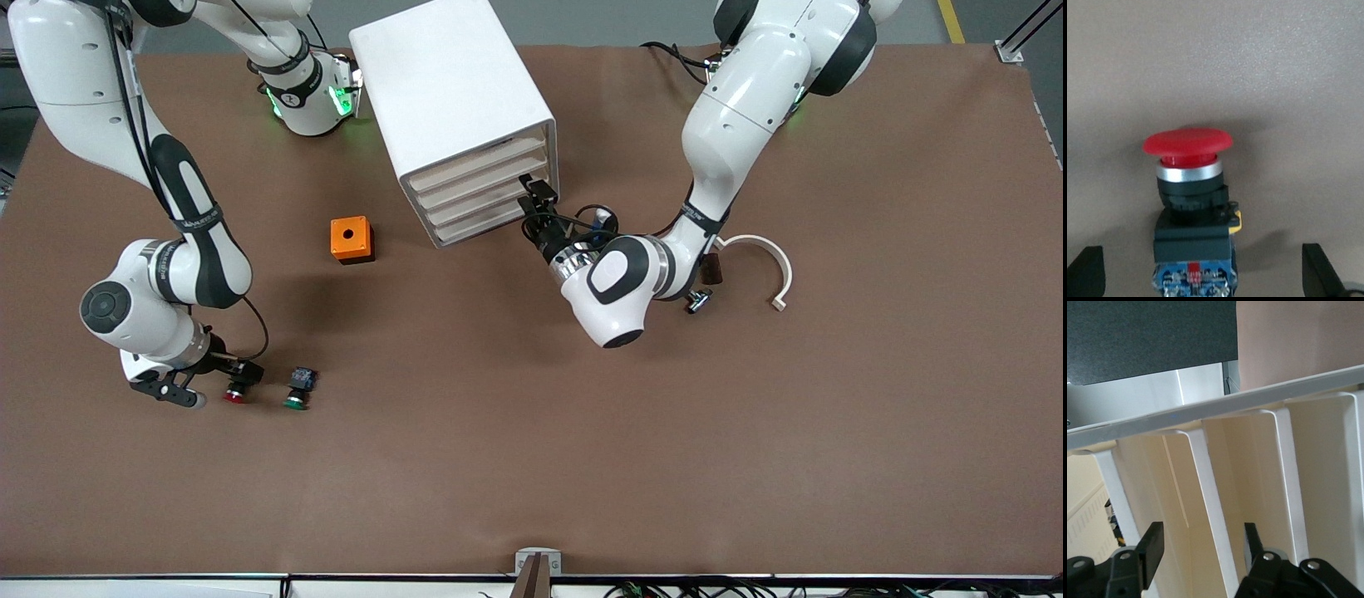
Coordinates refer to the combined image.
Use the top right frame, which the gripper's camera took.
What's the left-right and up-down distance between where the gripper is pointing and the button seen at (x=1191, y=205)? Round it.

0 cm left, 3 cm up

